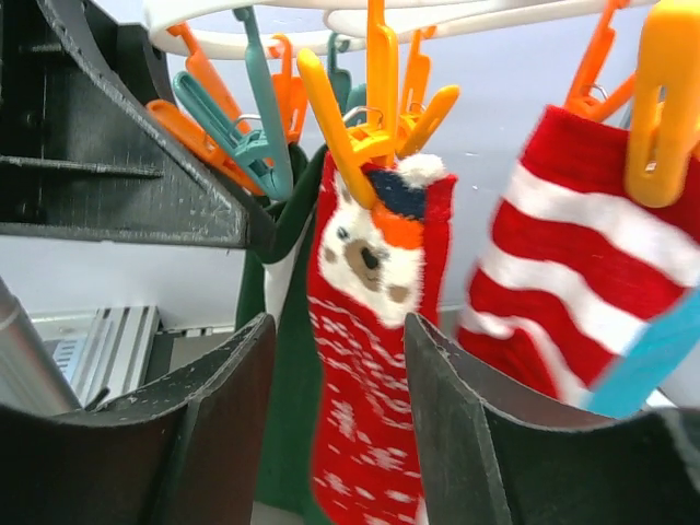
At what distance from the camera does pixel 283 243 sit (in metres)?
0.268

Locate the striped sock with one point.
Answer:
(569, 252)

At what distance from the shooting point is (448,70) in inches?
20.99

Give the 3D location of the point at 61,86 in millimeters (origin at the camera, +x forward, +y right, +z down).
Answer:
(143, -97, -60)

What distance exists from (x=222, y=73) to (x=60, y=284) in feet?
1.358

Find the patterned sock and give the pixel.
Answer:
[377, 328]

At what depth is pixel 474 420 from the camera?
6.9 cm

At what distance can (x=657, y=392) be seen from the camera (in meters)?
0.578

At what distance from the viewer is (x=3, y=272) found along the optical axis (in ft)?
2.013

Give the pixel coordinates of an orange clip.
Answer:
(361,137)

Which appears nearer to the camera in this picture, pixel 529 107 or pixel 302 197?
pixel 302 197

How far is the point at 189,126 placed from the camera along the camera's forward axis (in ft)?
0.630

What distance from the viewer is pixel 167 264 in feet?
2.147

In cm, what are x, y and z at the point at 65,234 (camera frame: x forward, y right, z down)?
(14.0, -9.4, -1.0)

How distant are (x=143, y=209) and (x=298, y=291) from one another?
156mm

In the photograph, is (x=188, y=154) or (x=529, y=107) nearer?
(x=188, y=154)

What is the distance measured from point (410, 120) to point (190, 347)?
0.541 metres

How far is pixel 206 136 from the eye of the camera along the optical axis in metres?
0.198

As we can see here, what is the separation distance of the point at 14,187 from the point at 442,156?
0.551 meters

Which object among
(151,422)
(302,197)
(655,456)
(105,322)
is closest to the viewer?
(655,456)
